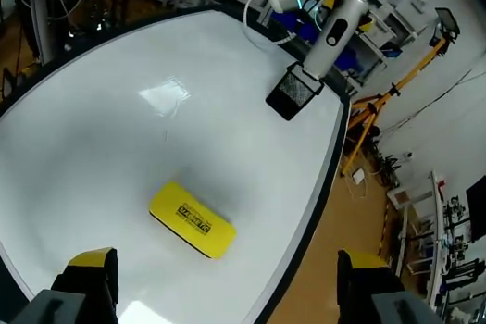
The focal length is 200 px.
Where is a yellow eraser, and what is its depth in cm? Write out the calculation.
Position in the image: (174, 207)
Opposite edges: (180, 236), (203, 206)
Size in pixels = √((203 − 180)² + (236 − 206)²) = 38 px
Real size ≈ 4.6 cm
Distance from the camera = focal length × real size ÷ size in pixels = 200 × 4.6 ÷ 38 = 24.2 cm
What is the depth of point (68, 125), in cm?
23.6
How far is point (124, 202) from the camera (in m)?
0.231
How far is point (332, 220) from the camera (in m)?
1.359
